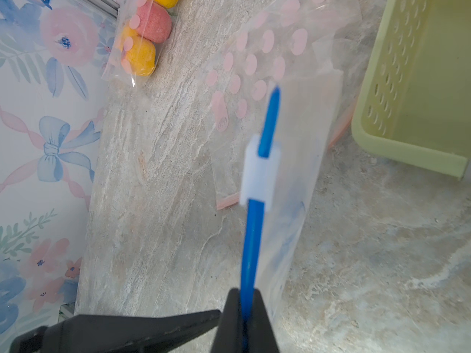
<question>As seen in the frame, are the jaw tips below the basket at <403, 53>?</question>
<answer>Yes.</answer>
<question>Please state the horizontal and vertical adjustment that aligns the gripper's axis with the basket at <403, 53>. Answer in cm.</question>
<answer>12.8 cm to the right, 7.0 cm up.</answer>
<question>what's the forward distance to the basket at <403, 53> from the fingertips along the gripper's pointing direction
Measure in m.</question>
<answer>Approximately 0.161 m.</answer>
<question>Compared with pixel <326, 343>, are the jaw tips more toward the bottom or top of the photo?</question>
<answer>Top.</answer>
